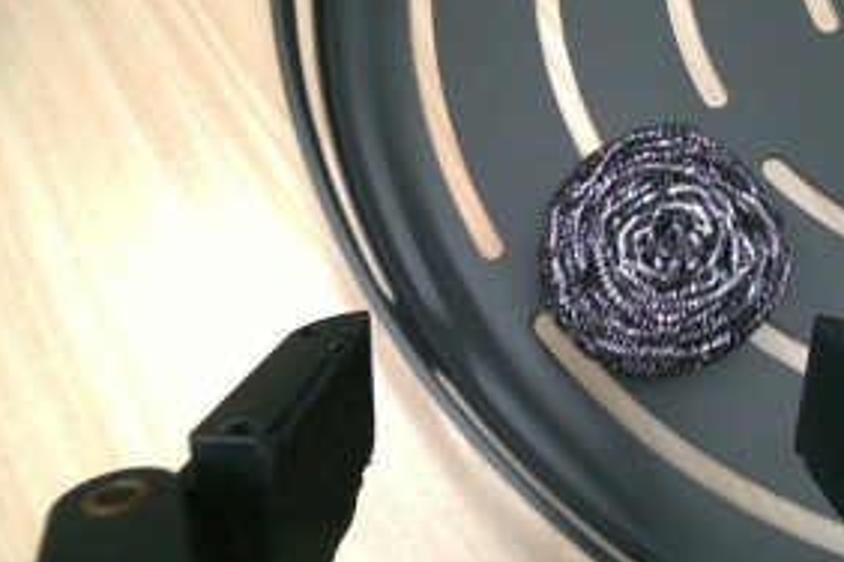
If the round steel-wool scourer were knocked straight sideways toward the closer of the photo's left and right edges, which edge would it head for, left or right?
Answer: right
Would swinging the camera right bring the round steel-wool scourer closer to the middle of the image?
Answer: yes
